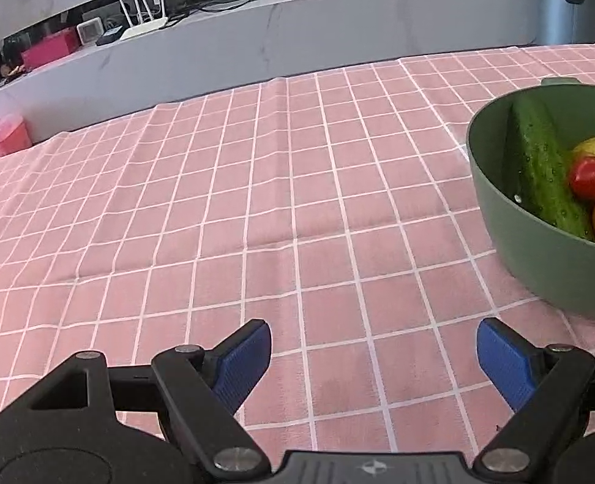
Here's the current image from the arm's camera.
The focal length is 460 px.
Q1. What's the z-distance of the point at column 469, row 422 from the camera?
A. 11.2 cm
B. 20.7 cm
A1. B. 20.7 cm

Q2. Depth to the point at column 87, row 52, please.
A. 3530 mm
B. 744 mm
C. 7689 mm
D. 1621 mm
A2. D. 1621 mm

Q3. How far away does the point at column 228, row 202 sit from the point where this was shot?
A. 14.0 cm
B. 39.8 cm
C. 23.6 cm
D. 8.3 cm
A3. B. 39.8 cm

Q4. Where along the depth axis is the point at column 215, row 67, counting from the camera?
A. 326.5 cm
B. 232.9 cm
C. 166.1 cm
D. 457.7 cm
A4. C. 166.1 cm

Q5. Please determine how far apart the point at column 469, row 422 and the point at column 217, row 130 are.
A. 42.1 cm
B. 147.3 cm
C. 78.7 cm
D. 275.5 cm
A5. A. 42.1 cm

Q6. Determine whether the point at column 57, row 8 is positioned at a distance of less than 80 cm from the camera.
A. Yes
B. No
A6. B. No

